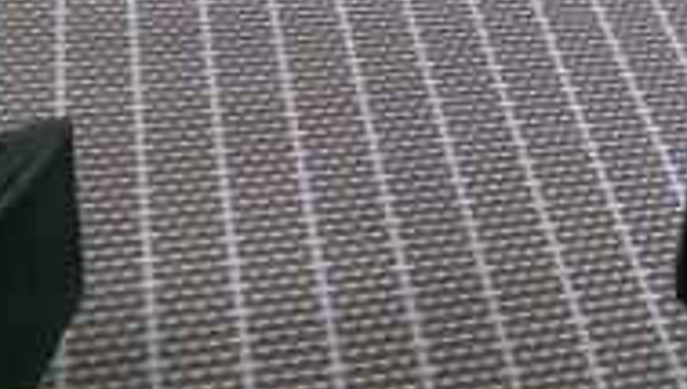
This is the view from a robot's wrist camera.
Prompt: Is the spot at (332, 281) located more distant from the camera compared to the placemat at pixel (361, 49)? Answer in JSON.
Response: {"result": false}

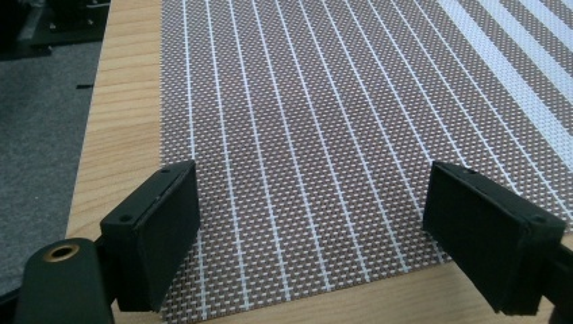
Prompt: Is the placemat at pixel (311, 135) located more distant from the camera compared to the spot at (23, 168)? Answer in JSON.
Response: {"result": false}

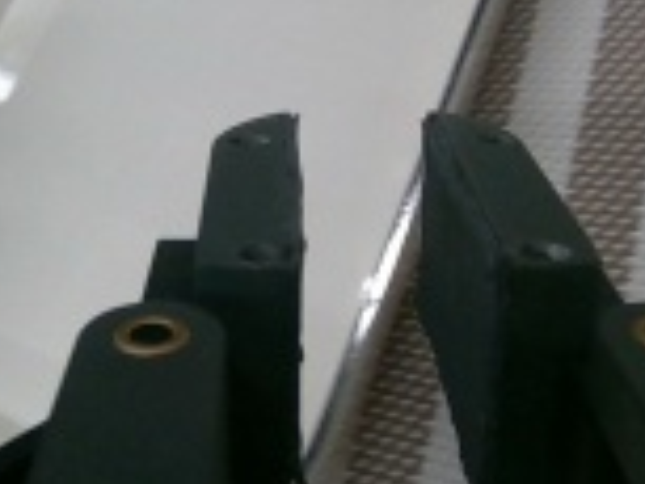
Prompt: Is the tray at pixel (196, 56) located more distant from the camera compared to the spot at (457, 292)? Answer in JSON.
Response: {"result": true}

